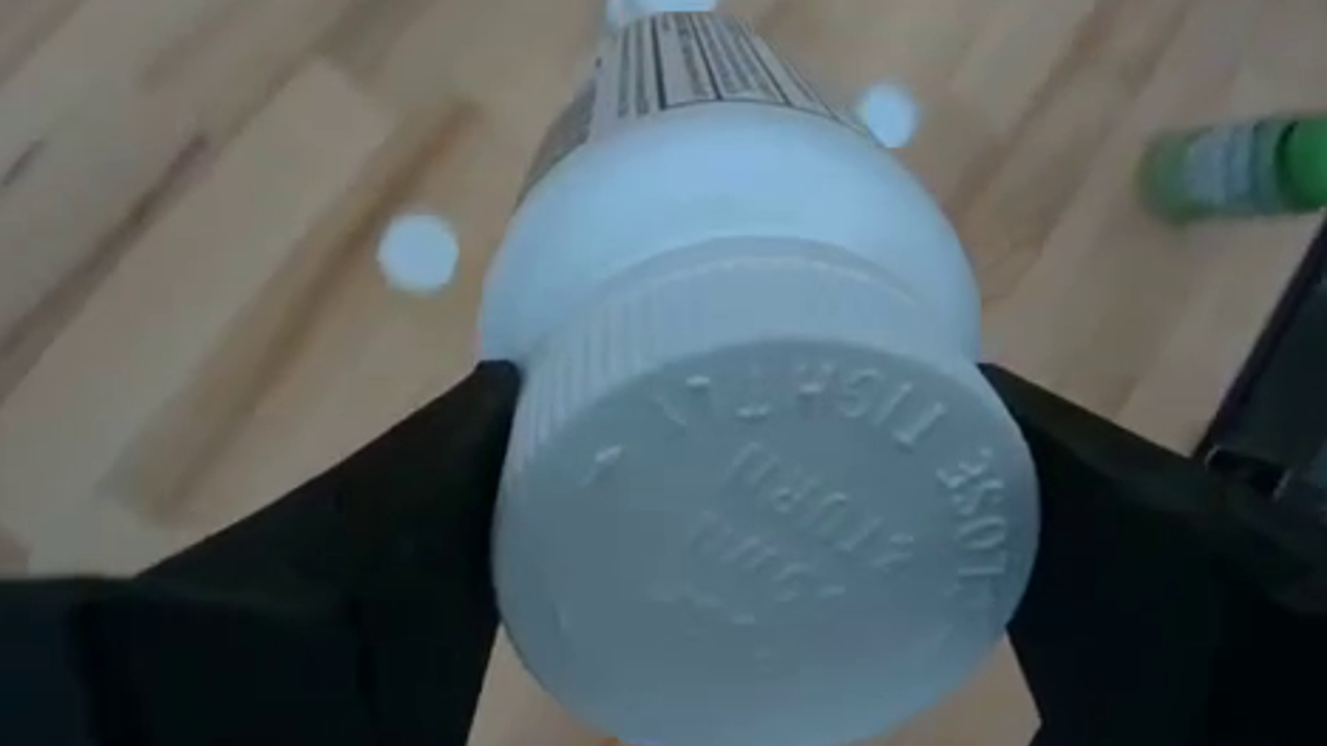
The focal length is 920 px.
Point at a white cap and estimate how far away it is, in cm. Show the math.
Position in the image: (766, 520)
Edge pixels: (500, 502), (1033, 502)
Size in pixels = 1033 - 500 = 533 px
True size ≈ 4.8 cm
Distance = focal length · true size / size in pixels = 920 · 4.8 / 533 = 8.3 cm
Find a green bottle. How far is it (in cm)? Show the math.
Position in the image: (1283, 163)
Edge pixels: (1262, 121), (1275, 213)
Size in pixels = √((1275 - 1262)² + (213 - 121)²) = 93 px
True size ≈ 4.4 cm
Distance = focal length · true size / size in pixels = 920 · 4.4 / 93 = 43.5 cm
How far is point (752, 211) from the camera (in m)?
0.099
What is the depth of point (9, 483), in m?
0.323
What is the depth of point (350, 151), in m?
0.361
